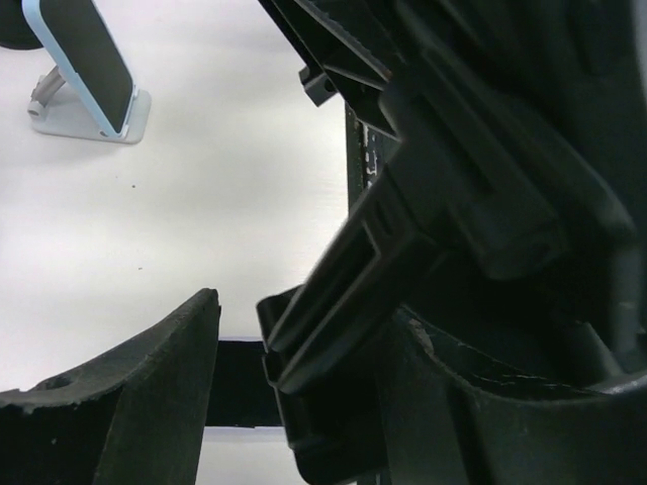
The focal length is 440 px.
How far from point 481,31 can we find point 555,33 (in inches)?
0.48

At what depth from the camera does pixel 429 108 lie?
0.09 meters

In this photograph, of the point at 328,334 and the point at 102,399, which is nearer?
the point at 102,399

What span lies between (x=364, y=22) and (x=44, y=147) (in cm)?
43.8

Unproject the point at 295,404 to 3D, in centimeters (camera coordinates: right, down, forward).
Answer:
(-0.8, 4.7, 12.7)

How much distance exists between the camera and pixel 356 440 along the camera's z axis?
127mm

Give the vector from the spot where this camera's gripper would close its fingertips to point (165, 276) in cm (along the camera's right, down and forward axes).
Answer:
(-13.6, 1.2, 24.6)

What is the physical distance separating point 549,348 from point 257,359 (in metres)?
0.28

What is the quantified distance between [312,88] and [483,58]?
0.10 m

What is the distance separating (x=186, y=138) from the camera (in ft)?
1.48

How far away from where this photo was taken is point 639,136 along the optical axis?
0.08 m

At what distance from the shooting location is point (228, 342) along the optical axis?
1.220ft

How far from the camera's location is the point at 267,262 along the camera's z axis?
0.41 m

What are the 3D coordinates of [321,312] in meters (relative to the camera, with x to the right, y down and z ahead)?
(-0.001, 0.018, 0.112)

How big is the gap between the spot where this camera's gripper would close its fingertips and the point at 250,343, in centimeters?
24.1

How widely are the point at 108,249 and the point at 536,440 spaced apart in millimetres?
412

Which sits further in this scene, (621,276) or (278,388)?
(278,388)

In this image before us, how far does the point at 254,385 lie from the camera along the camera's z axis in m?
0.36

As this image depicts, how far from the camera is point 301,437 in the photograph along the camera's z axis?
125 millimetres

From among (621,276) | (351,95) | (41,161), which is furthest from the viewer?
(41,161)

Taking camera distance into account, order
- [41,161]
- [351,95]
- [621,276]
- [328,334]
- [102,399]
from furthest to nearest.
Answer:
[41,161] → [351,95] → [328,334] → [621,276] → [102,399]

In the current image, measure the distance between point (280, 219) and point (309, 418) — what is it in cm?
31.9

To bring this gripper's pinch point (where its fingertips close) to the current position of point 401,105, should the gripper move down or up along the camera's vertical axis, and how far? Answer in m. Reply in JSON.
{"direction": "up", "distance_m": 0.048}

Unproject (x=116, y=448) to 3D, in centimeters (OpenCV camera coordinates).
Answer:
(-3.1, 3.1, 6.3)

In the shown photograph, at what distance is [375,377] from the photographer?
130mm

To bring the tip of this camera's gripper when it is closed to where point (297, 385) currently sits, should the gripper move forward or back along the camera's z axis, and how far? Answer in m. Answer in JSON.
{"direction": "back", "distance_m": 0.027}

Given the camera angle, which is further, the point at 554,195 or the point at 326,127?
the point at 326,127
